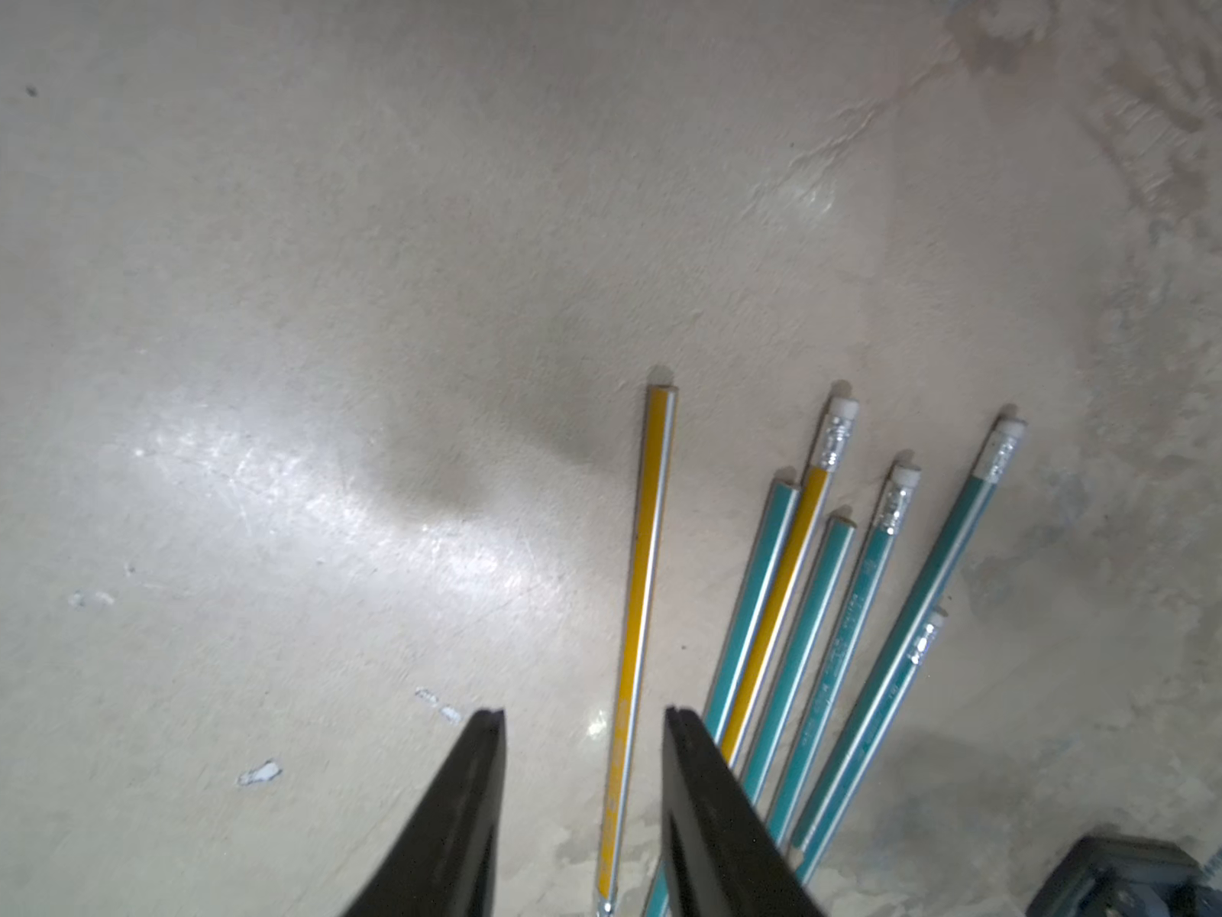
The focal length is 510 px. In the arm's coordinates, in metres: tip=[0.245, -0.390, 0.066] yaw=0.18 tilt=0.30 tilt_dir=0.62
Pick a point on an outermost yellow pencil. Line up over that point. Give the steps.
Outermost yellow pencil: at (640, 571)
Where the gripper would land: (545, 588)
Offset right in the image ≈ 0.027 m
Offset up in the image ≈ 0.001 m
Image right, in the arm's axes = (cos(yaw), sin(yaw)) = (cos(0.18), sin(0.18)) = (0.984, 0.179)
Image up, in the arm's axes = (-sin(yaw), cos(yaw)) = (-0.179, 0.984)
Move = offset right × image right + offset up × image up = 0.027 × (0.984, 0.179) + 0.001 × (-0.179, 0.984) = (0.026, 0.006) m
Target = tip + move = (0.245, -0.390) + (0.026, 0.006) = (0.271, -0.384) m
Distance to move = √(0.026² + 0.006²) = 0.027 m
Lined up to begin with (within 0.02 m)? 0.027 ≥ 0.02, so no
